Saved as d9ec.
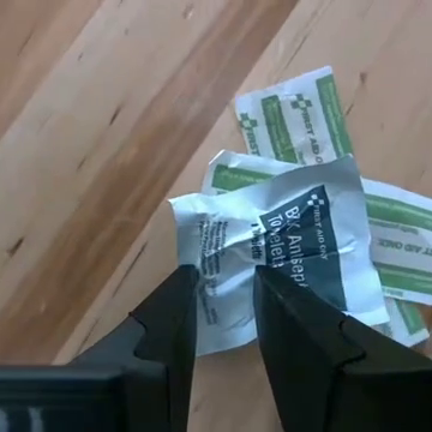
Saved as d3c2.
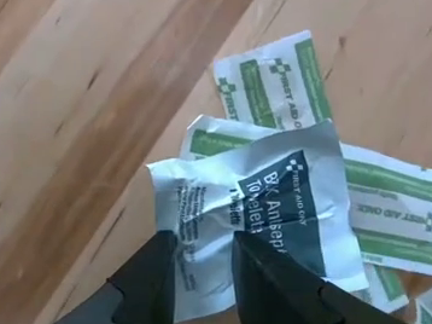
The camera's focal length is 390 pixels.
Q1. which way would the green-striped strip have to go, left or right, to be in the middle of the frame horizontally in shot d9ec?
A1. left

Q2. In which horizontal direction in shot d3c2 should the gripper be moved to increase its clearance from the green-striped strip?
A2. left

